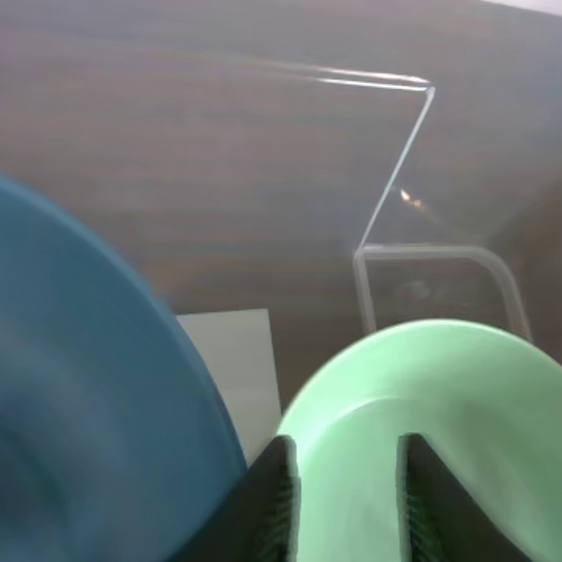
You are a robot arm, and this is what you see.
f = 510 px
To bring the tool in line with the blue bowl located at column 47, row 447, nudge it left.
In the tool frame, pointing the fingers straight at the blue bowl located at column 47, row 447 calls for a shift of 3.3 in to the left and 1.1 in down.
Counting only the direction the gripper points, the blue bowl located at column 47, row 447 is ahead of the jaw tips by 1.3 in.
